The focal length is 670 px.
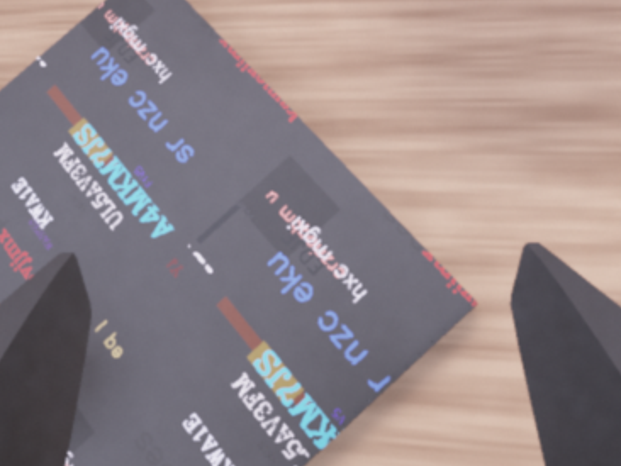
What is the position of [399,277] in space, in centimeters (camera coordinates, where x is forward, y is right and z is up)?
(19.9, 2.6, -1.3)

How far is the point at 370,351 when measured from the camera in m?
0.196

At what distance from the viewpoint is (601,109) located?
0.679 ft

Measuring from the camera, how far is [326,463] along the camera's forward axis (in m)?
0.203

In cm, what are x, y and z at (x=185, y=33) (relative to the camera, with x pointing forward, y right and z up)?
(22.7, -4.3, 6.9)

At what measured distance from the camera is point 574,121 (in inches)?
8.18

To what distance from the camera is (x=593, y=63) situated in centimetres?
21.0

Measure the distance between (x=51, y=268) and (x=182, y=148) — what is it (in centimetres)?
10.8

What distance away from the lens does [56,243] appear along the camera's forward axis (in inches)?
8.66

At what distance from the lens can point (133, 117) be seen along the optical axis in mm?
224

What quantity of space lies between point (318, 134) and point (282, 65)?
0.029 m

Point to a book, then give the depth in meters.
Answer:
(175, 260), 0.212 meters

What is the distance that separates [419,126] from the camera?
21.6cm
